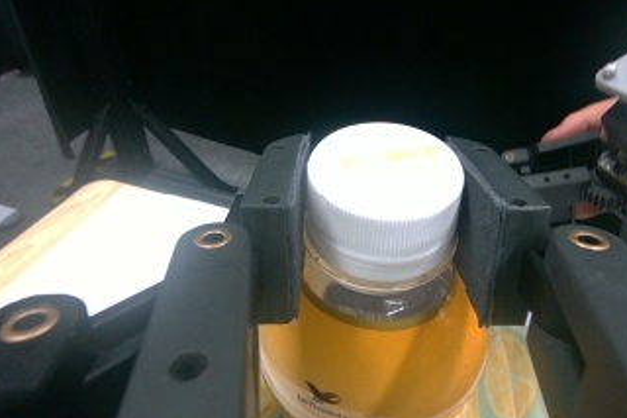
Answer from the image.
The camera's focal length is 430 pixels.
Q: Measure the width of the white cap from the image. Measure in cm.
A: 3.1 centimeters
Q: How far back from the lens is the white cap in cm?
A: 9.2 centimeters
